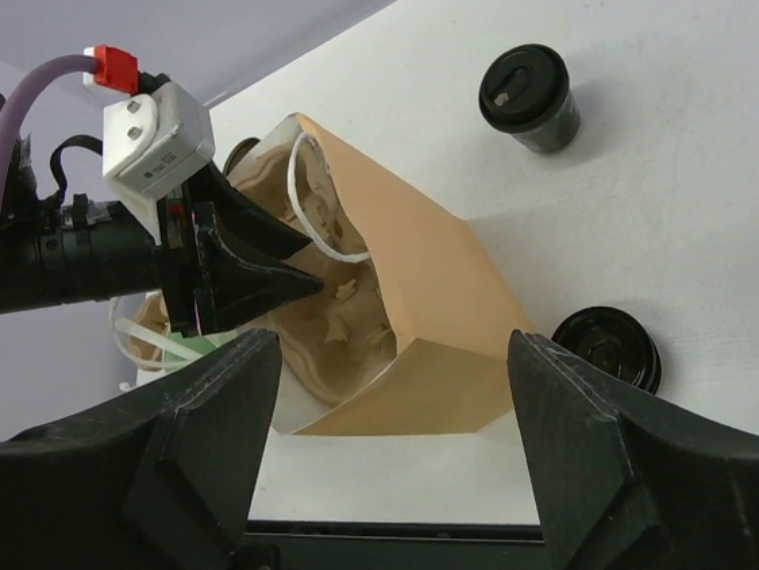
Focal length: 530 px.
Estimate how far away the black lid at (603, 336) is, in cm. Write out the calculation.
Physical span ~ 8.0 cm
Opposite edges: (568, 318), (659, 364)
Span in pixels = sqrt((659 - 568)**2 + (364 - 318)**2) = 102 px
Distance from the camera = focal length * physical span / span in pixels = 530 * 8.0 / 102 = 41.6 cm
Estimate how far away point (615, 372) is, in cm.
43.7
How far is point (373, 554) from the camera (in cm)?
56.0
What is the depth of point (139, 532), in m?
0.073
